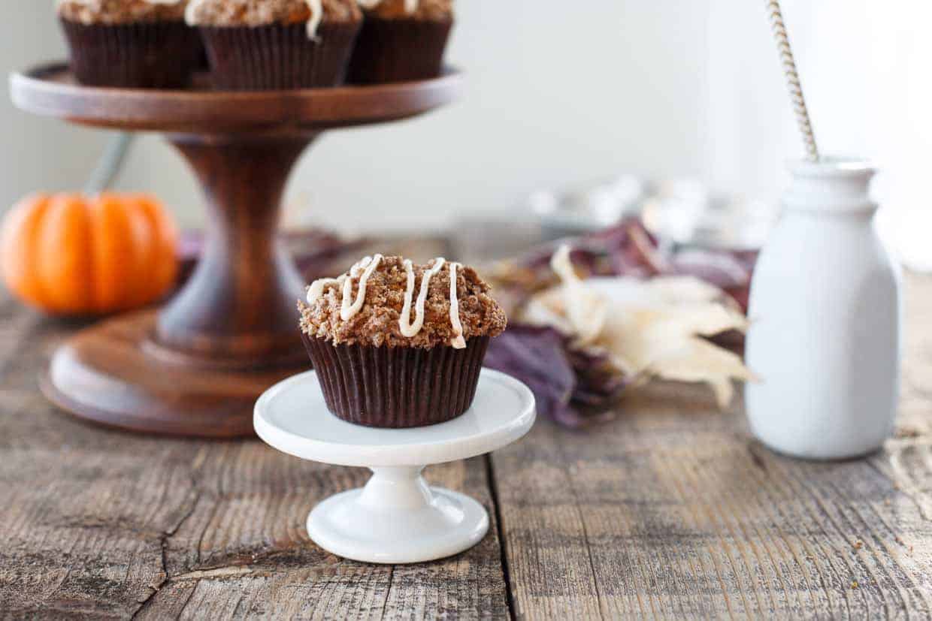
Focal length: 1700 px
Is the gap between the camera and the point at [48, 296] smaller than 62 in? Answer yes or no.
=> yes
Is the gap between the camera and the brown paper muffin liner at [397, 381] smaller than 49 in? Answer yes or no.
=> yes
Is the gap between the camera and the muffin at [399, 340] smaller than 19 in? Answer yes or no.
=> no
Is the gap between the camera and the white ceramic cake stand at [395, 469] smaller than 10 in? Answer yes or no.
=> no
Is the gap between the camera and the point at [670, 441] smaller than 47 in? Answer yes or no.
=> yes
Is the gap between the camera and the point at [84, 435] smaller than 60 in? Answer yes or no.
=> yes
